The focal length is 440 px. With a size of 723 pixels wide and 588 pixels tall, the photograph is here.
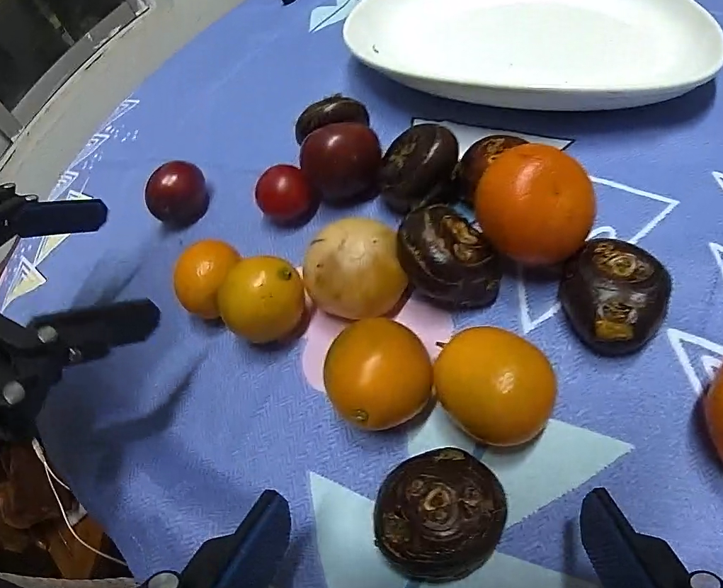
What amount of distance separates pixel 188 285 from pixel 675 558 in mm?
201

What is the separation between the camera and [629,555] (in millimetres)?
65

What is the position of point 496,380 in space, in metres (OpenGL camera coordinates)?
(0.039, -0.024, -0.119)

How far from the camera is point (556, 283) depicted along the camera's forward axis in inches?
6.28

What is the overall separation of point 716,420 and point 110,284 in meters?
0.328

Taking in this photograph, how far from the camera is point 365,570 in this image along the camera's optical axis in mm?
125

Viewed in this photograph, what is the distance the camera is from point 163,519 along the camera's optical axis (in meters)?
0.160

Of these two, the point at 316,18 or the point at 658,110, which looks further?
the point at 316,18

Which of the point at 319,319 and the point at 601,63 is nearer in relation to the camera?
the point at 319,319

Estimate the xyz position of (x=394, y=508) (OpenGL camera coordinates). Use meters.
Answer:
(0.008, -0.061, -0.115)

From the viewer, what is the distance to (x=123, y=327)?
145 millimetres

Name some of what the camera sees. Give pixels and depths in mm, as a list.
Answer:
- dark brown fruit [440,511]: 109 mm
- empty white plate [533,35]: 250 mm

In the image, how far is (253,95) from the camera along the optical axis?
32.2cm

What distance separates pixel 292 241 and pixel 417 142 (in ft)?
0.251

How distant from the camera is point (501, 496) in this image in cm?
11.2

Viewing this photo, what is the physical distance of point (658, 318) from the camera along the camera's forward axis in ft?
0.407

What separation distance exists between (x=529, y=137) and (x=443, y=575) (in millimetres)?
202

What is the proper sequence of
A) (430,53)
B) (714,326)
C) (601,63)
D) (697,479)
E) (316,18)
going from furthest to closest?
(316,18)
(430,53)
(601,63)
(714,326)
(697,479)
